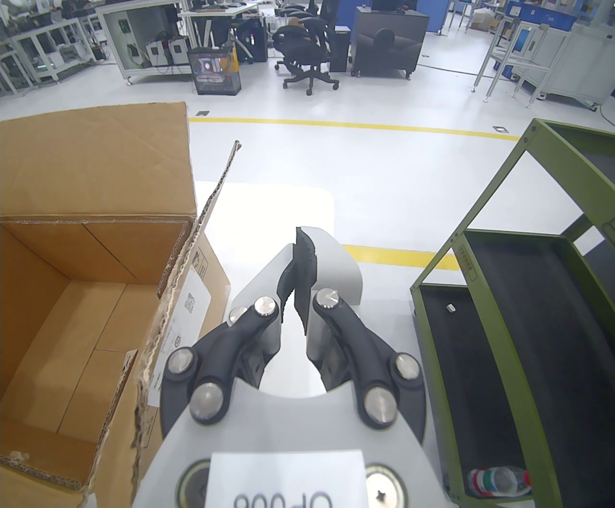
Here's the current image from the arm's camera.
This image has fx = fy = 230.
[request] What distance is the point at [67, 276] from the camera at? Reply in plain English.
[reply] Somewhere near 386 mm.
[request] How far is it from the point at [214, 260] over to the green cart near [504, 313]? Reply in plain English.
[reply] It comes to 664 mm.
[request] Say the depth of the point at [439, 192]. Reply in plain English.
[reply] Approximately 1487 mm.
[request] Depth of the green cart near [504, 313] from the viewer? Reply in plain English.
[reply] Somewhere near 521 mm.
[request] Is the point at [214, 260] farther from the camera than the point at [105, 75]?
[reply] no
